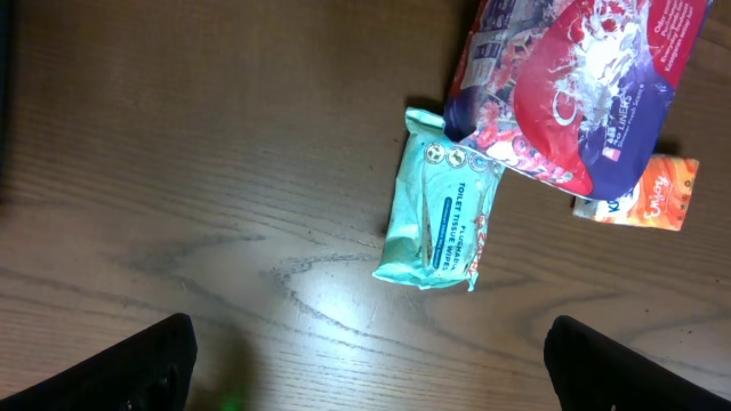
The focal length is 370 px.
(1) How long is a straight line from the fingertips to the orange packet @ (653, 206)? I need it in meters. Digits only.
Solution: 0.267
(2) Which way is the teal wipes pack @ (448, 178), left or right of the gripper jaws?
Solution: right
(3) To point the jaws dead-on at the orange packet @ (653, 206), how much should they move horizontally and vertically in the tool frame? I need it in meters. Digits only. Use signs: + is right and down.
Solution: 0.205, 0.044
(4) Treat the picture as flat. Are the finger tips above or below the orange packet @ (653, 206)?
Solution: below
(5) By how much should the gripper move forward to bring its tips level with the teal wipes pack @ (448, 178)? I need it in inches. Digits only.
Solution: 6.3
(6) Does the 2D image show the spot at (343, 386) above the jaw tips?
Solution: no
